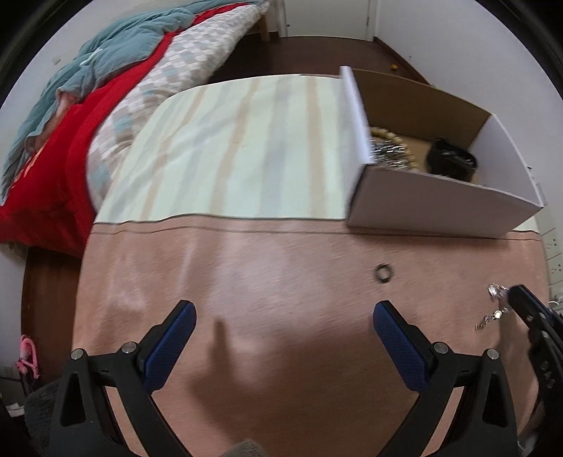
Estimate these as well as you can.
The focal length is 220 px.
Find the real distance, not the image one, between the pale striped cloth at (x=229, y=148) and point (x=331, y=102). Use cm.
12.9
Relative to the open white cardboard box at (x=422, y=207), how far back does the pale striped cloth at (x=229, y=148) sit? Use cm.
7.6
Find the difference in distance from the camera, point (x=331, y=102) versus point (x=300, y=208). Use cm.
4.8
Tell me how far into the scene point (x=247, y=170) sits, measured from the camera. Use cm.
17.7
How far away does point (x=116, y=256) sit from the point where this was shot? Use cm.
15.6
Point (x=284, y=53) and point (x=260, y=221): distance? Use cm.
167.8
